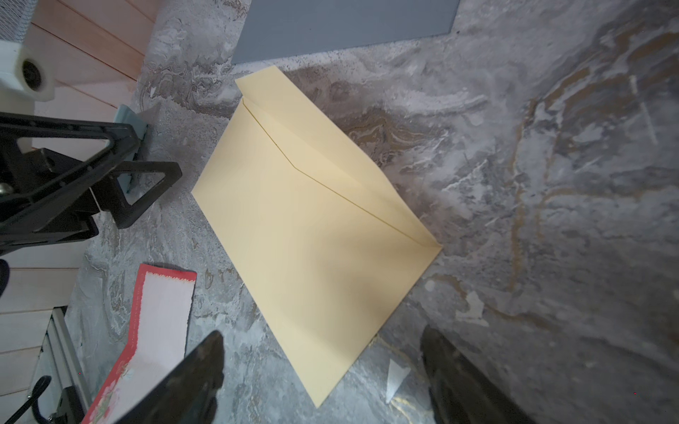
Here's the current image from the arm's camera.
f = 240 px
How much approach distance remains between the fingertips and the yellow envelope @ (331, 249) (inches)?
Around 2.5 in forward.
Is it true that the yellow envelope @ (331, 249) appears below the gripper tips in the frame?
No.
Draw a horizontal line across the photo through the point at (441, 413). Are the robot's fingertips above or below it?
The robot's fingertips appear above the point at (441, 413) in the photo.
